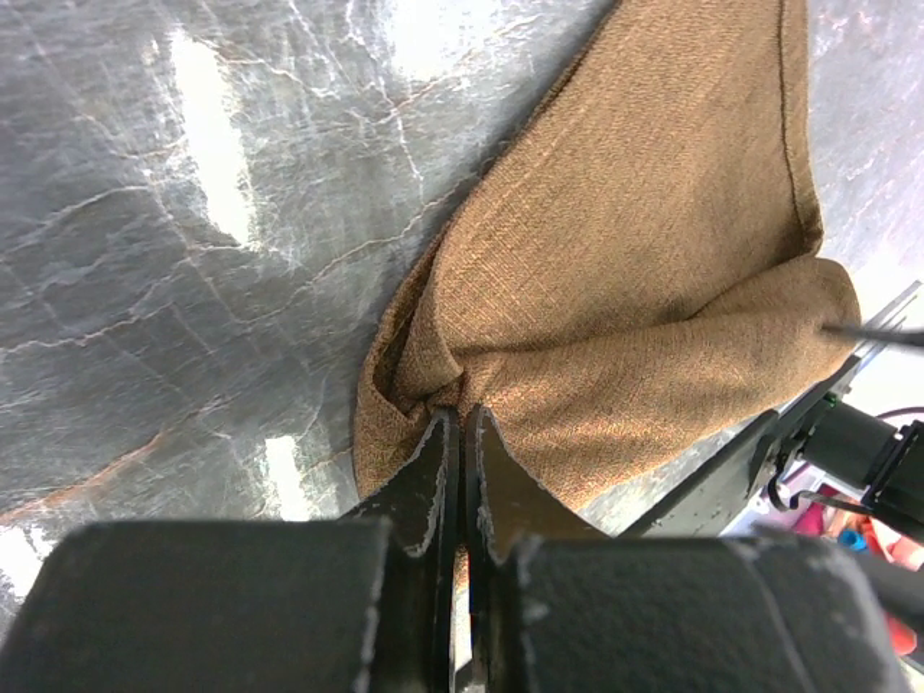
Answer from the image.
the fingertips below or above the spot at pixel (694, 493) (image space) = above
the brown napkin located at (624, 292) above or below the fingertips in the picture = above
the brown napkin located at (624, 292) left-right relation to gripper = right
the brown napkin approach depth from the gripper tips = 5.6 centimeters
